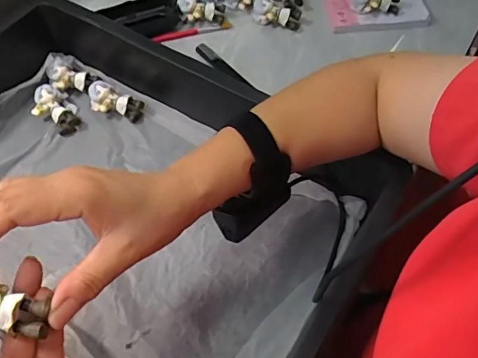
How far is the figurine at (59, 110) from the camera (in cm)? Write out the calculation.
Edge pixels: (34, 92), (81, 125)
Actual size ~ 6.4 cm
Size in pixels = sqrt((81 - 34)**2 + (125 - 92)**2) = 57 px
Focal length ~ 450 px
Distance from the camera = focal length * actual size / size in pixels = 450 * 6.4 / 57 = 50.5 cm
